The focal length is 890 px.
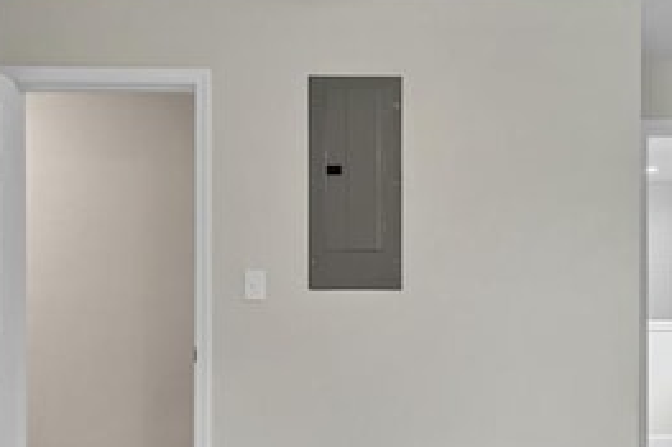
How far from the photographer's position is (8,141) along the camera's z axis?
3.79 metres

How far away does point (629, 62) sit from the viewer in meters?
3.53

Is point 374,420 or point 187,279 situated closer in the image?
point 374,420

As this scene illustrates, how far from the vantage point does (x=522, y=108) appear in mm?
3587

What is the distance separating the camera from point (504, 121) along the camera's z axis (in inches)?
142

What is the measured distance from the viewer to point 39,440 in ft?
16.7

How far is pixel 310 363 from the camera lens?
11.8 feet

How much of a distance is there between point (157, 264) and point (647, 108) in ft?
9.01

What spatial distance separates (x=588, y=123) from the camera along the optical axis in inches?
139

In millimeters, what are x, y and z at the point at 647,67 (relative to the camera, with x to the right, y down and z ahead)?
(1558, -783, 4400)

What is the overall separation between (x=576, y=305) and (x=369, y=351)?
2.80ft

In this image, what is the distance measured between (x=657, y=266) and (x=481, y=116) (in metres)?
5.64

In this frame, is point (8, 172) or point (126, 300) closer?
point (8, 172)

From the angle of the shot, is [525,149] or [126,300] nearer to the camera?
[525,149]

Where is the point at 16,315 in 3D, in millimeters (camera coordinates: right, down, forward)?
(-1237, 383, 3792)

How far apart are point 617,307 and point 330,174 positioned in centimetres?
127

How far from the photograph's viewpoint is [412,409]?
3521mm

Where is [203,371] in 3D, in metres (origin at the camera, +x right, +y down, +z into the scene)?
(-0.52, 0.60, 3.66)

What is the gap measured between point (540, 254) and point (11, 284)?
2.08 metres

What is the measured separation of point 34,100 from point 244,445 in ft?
8.54

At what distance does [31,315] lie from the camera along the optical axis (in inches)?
204
